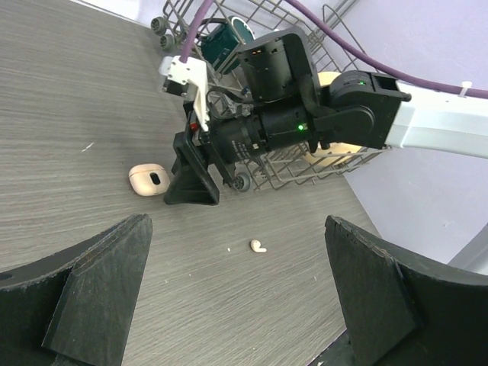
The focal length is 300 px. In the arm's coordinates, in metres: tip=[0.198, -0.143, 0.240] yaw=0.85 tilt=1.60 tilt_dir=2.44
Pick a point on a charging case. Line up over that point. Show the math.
Charging case: at (148, 178)
Going straight down, the gripper lands at: (99, 333)
Gap right in the picture ≈ 0.000 m
Gap up in the picture ≈ 0.182 m
Picture right, in the arm's axes = (cos(yaw), sin(yaw)) = (cos(0.85), sin(0.85)) = (0.660, 0.751)
Picture up, in the arm's axes = (-sin(yaw), cos(yaw)) = (-0.751, 0.660)
Move = gap right · picture right + gap up · picture up = 0.000 · (0.660, 0.751) + 0.182 · (-0.751, 0.660) = (-0.137, 0.120) m
Goal = tip + move = (0.198, -0.143) + (-0.137, 0.120) = (0.061, -0.023) m
Length of the move = √((-0.137)² + 0.120²) = 0.182 m
Lined up to begin with (within 0.02 m)? 0.182 ≥ 0.02, so no
